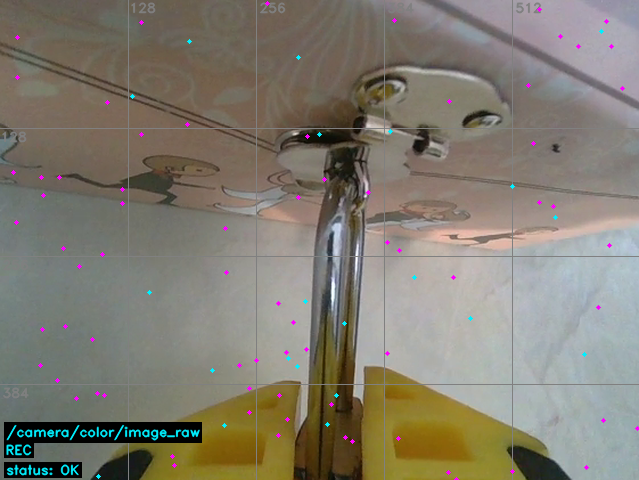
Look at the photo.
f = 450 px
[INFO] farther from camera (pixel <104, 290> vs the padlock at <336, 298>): pixel <104, 290>
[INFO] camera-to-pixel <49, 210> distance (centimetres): 9.9
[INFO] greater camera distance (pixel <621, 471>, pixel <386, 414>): pixel <621, 471>
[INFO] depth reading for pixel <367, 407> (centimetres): 7.5
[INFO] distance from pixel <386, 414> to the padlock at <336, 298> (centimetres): 2.2
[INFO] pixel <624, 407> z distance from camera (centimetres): 20.1
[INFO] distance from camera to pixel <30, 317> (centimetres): 9.4
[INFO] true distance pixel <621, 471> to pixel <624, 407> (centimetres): 2.7
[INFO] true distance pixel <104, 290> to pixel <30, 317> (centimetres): 1.5
